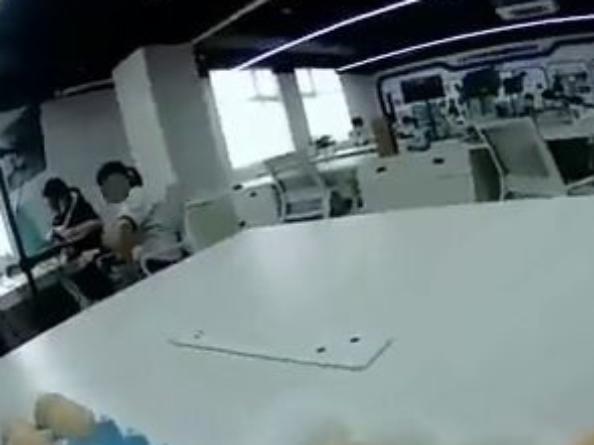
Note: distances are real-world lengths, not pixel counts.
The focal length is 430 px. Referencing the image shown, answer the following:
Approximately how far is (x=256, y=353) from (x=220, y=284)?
32.4 cm

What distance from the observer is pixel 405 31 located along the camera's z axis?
18.455ft

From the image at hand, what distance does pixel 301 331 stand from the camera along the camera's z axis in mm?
451

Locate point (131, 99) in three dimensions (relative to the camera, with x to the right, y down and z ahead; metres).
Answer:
(-1.842, -1.401, 4.358)

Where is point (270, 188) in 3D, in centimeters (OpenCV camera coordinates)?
(-20.7, -27.1, 333.8)

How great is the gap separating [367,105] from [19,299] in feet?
17.53

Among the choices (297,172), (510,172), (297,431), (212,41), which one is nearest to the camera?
(297,431)

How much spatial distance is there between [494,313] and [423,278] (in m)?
0.14

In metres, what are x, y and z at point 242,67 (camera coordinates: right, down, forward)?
(-0.776, -2.156, 5.589)

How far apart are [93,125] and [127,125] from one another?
50.5 centimetres

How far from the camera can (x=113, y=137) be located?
4.74 metres

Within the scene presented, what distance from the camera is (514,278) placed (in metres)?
0.43

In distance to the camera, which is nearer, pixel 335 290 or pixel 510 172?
pixel 335 290

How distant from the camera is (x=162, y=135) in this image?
421.8cm

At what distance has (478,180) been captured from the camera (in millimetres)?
2380

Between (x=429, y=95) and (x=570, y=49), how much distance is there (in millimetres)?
2194

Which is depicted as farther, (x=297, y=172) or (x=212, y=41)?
(x=212, y=41)

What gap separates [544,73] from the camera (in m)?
5.00

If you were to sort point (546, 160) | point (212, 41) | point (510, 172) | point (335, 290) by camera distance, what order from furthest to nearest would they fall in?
point (212, 41)
point (510, 172)
point (546, 160)
point (335, 290)

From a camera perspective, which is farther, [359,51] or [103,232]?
[359,51]

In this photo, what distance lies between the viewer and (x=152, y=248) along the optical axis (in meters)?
2.31

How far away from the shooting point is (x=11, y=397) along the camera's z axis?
476 millimetres

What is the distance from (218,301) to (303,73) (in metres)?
5.80
